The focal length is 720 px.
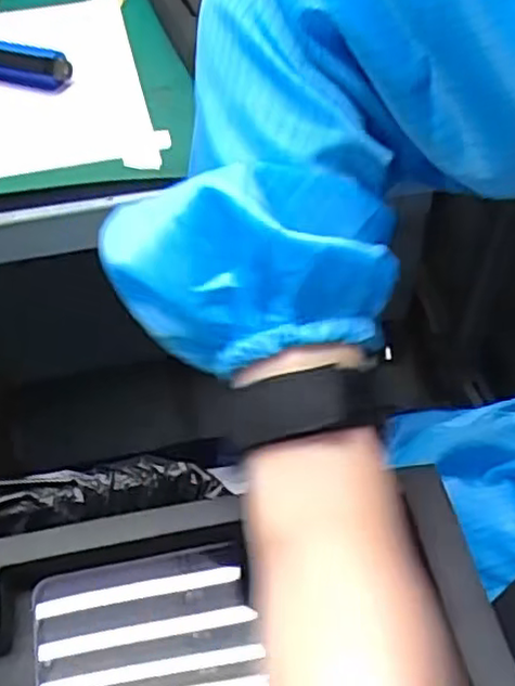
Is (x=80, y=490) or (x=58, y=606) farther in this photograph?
(x=80, y=490)

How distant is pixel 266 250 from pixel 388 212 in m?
0.06

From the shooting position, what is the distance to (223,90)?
0.28 metres

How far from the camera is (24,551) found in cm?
31.7

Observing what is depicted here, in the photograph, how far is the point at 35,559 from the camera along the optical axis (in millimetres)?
316

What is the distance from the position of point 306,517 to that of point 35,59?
0.51m

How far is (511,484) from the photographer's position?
442 millimetres

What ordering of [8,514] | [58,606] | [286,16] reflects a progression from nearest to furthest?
[286,16] → [58,606] → [8,514]

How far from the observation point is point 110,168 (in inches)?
20.32

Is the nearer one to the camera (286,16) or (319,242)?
(319,242)

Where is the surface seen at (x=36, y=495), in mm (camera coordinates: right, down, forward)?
(-145, 100, 461)

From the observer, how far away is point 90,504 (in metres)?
0.46

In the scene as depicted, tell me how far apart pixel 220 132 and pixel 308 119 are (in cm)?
3.4

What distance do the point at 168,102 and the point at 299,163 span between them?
390 millimetres

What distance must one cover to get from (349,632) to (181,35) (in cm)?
64.4

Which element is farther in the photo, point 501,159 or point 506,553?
point 506,553

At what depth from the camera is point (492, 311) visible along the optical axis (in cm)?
97.7

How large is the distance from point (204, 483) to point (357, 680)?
0.26 m

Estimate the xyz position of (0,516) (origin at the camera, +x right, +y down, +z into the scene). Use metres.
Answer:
(-0.166, 0.112, 0.455)

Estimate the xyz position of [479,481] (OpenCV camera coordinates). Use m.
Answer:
(0.137, 0.086, 0.455)

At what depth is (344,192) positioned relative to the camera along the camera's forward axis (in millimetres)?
262

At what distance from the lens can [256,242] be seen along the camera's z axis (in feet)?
0.76

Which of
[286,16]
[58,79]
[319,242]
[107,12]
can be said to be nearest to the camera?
[319,242]
